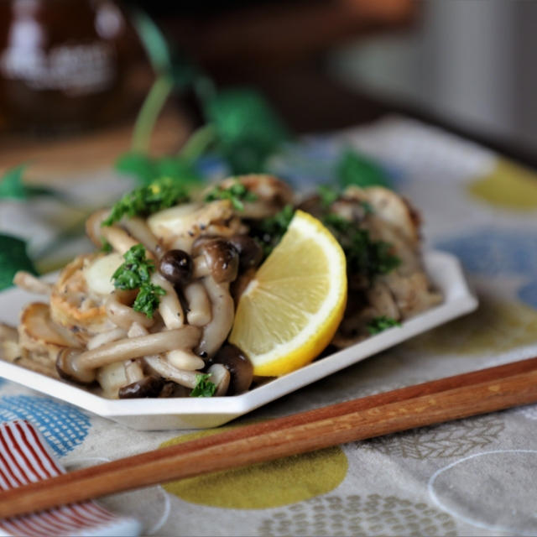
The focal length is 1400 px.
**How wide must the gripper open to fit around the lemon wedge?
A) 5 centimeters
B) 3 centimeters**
B

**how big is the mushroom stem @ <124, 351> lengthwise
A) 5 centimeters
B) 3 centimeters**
A

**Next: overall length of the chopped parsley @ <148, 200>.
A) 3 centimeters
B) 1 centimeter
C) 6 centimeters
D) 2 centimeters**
A

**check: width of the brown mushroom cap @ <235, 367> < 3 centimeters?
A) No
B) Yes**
B

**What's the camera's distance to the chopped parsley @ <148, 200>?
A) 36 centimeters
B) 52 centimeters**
B

